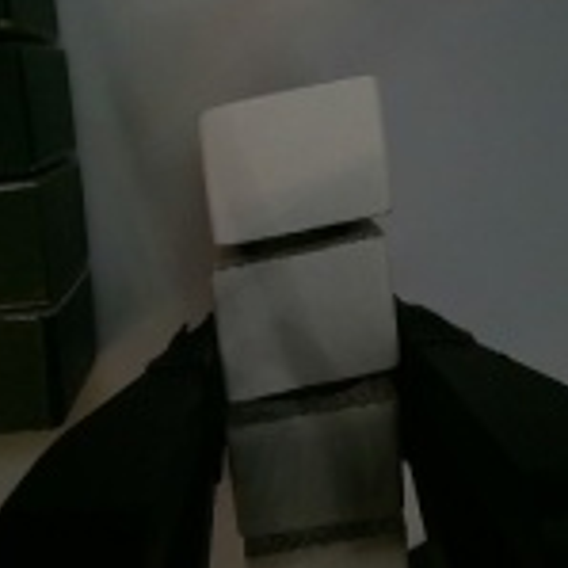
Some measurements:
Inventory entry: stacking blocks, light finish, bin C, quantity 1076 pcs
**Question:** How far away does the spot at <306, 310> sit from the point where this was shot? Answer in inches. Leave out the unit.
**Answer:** 4.2

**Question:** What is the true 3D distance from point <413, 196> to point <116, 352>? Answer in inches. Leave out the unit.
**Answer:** 3.7

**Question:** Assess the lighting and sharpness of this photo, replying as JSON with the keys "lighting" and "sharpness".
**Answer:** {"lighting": "dim", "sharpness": "slightly blurry"}

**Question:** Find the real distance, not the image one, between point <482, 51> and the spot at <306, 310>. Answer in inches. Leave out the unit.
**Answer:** 3.9

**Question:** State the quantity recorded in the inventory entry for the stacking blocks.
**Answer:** 1076 pcs

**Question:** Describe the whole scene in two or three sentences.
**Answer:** A stack of pale and grey blocks stands in the middle of the view, with dark gripper fingers on either side of it. Another stack of dark blocks is partly visible at the left edge. A plain greyish wall fills the background.

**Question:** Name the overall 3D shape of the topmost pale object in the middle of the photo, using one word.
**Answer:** Cuboid

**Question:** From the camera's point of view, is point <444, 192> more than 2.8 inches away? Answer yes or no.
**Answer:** yes

